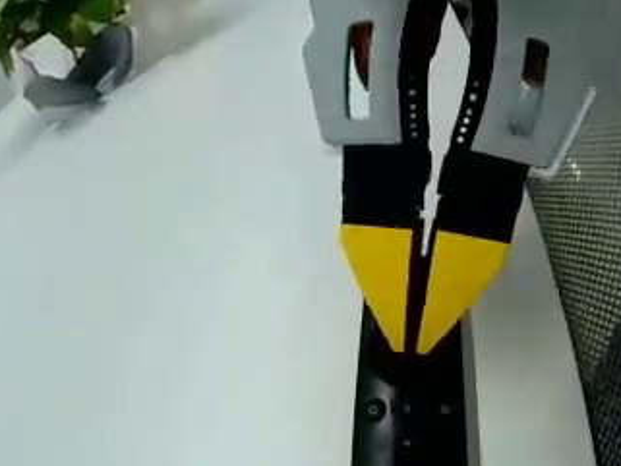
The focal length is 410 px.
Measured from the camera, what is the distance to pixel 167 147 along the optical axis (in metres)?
0.320

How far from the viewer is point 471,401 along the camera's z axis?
0.127 meters

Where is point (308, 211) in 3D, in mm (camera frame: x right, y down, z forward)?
(-1, -12, 225)

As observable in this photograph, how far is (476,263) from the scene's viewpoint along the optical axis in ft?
0.352

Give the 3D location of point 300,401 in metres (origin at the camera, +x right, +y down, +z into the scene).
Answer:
(-0.006, 0.064, 0.150)

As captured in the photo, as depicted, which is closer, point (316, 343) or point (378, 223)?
point (378, 223)

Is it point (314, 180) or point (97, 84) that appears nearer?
point (314, 180)

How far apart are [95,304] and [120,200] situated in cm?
9.5

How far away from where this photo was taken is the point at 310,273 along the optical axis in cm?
19.4

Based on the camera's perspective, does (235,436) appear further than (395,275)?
Yes

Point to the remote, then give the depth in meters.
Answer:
(407, 459), 0.105 meters

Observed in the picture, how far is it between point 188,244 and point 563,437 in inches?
8.23

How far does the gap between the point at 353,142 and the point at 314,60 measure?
0.025 meters

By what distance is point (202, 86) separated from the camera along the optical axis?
1.321ft

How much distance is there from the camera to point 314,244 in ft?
0.677

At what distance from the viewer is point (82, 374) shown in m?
0.184

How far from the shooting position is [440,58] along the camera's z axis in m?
0.349

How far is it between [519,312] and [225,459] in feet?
0.447
